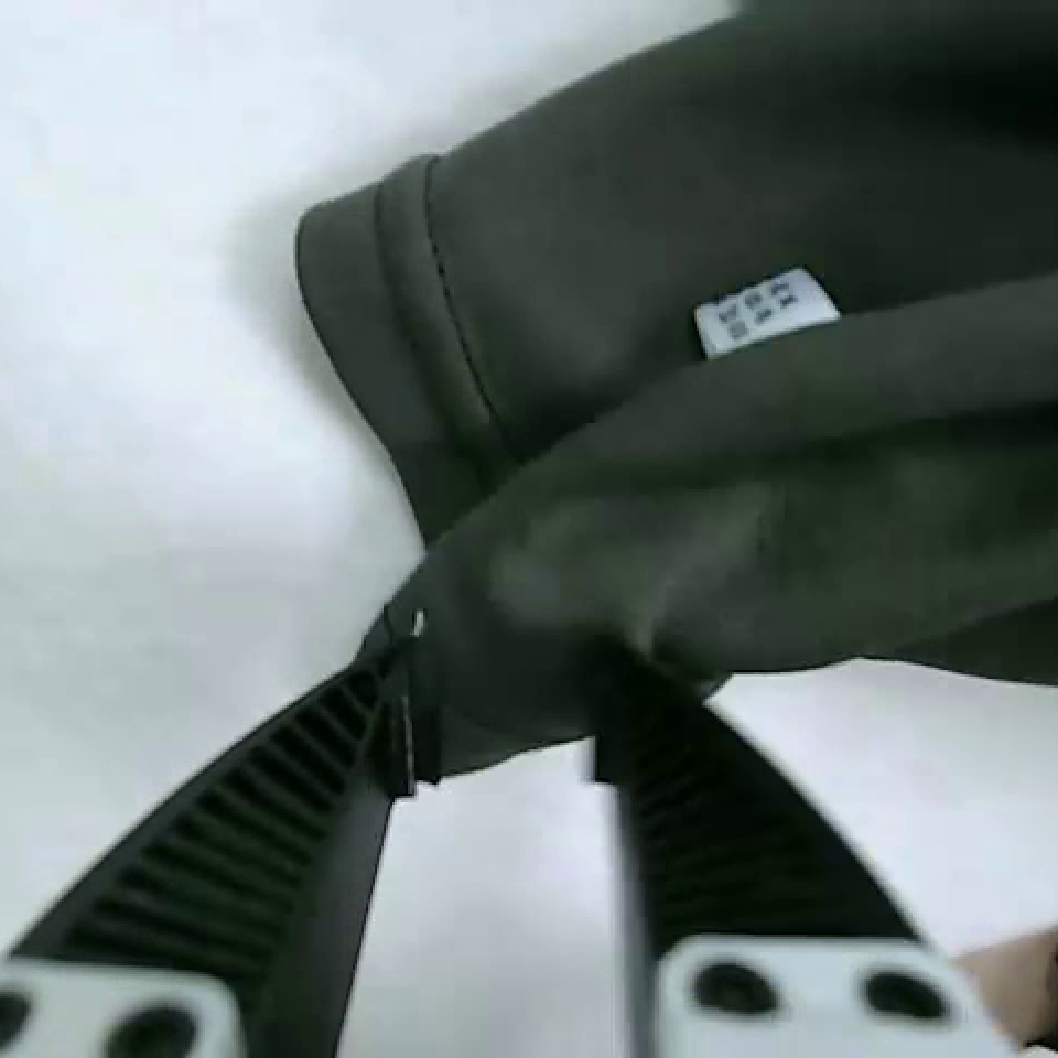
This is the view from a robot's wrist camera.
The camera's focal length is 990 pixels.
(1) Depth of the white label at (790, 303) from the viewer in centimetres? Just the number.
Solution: 13.2
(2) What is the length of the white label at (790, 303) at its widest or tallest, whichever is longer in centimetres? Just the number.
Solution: 1.7
